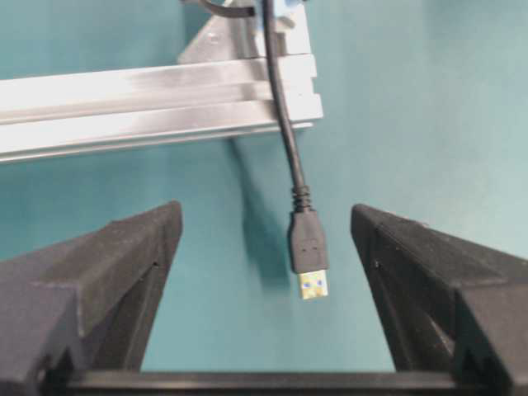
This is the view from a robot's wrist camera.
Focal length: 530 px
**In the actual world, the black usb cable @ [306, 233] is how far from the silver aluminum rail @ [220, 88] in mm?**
75

